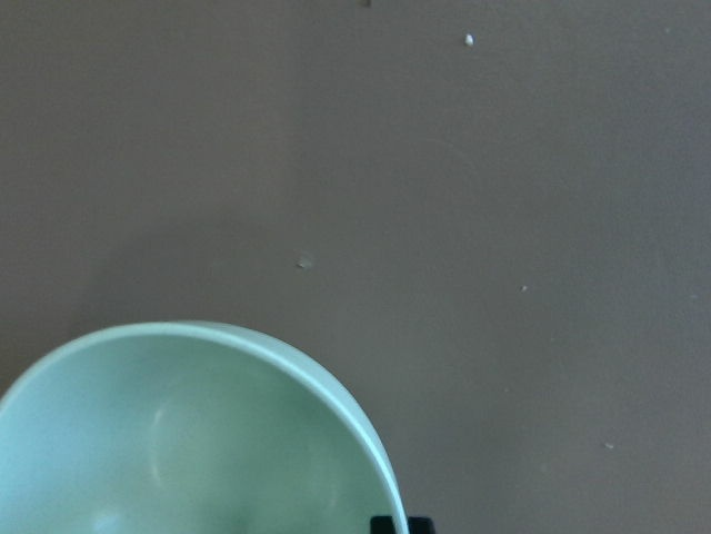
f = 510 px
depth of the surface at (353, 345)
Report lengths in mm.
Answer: 193 mm
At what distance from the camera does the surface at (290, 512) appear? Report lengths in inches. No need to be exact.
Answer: 7 in
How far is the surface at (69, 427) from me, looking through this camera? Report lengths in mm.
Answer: 167 mm
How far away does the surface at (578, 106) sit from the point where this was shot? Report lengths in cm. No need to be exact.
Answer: 17 cm
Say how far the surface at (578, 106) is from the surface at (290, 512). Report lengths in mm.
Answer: 177 mm
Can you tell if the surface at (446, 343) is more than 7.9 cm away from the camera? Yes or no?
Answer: Yes
